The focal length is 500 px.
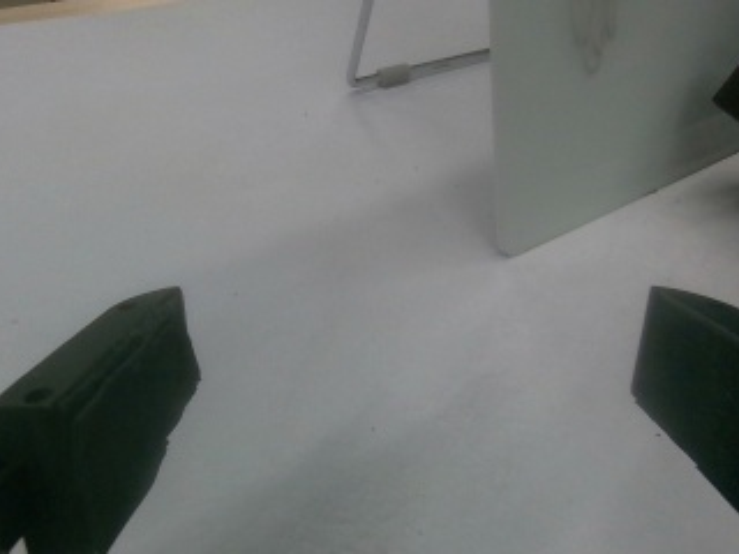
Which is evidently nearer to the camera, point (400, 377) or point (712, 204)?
point (400, 377)

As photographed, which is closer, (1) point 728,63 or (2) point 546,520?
(2) point 546,520

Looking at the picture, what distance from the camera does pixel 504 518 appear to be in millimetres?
129

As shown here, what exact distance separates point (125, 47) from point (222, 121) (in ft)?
0.378

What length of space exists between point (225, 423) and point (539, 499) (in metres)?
0.088

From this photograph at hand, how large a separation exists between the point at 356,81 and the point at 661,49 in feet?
0.504

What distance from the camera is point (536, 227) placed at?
0.646 feet

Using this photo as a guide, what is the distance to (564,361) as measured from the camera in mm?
164

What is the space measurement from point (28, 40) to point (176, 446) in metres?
0.309

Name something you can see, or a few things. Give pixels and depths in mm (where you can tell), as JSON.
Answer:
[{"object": "wire stand", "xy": [391, 70]}, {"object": "board", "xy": [613, 118], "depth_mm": 199}]

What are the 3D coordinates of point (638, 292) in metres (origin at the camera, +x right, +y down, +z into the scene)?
(0.100, 0.006, 0.187)

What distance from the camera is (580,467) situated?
140mm

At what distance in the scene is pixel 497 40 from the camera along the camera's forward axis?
0.157 m

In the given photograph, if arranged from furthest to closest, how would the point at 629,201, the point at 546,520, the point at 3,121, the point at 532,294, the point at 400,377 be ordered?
the point at 3,121
the point at 629,201
the point at 532,294
the point at 400,377
the point at 546,520

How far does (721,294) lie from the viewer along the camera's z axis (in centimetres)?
18.9

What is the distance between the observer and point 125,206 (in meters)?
0.206

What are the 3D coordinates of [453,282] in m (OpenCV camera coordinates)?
(0.031, 0.002, 0.185)

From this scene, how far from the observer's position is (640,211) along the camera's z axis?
0.221 metres
